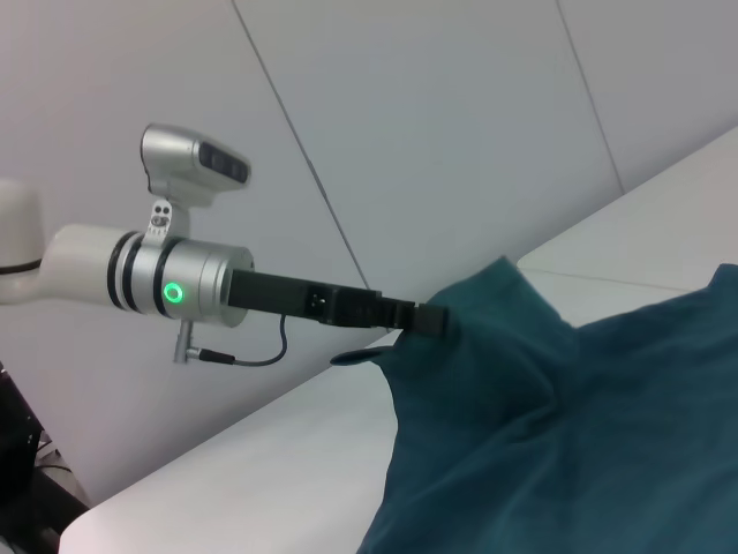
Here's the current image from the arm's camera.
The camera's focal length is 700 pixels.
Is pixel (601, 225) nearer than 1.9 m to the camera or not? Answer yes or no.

Yes.

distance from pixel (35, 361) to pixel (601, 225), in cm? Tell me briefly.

As the crow flies, pixel (35, 361) to pixel (601, 225) is 68.0 cm.

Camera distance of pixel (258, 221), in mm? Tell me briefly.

The distance from the camera to pixel (258, 221) is 831 mm.

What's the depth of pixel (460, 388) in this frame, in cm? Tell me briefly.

Measured from the camera, pixel (460, 388) is 50.9 cm away.

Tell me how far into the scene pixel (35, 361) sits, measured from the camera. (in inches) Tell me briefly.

From where the picture was taken, pixel (35, 361) is about 30.3 in away.

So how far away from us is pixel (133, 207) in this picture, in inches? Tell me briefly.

Pixel (133, 207) appears at a camera distance of 30.7 in.

